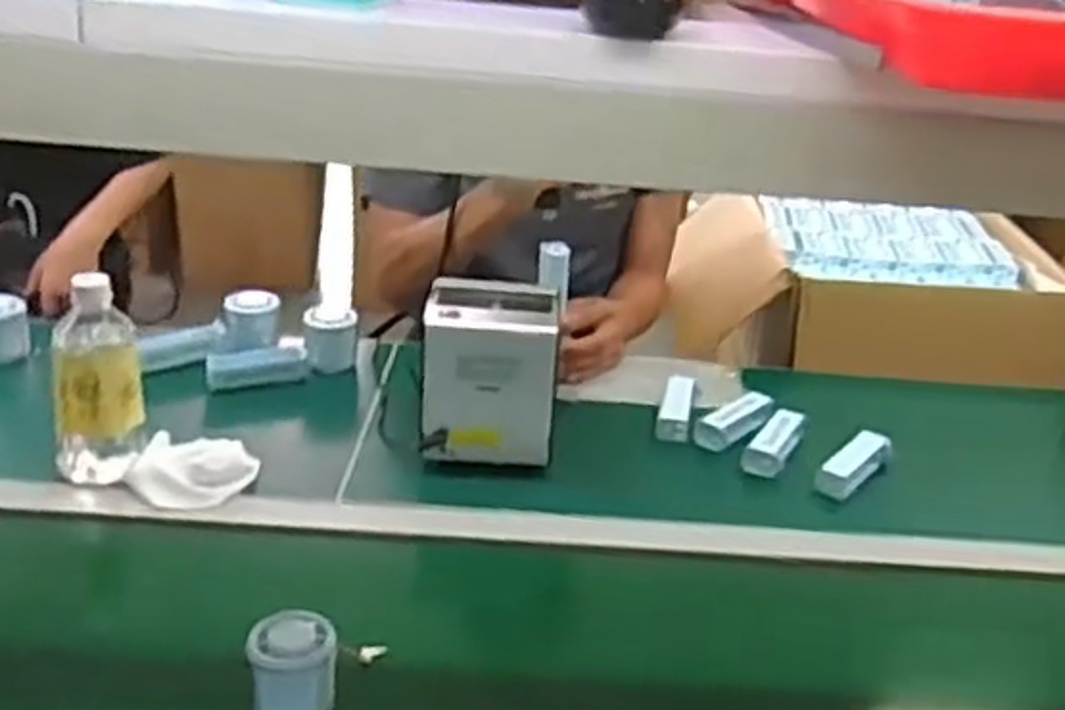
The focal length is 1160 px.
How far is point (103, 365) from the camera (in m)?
1.00
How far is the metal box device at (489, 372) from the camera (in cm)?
113.7
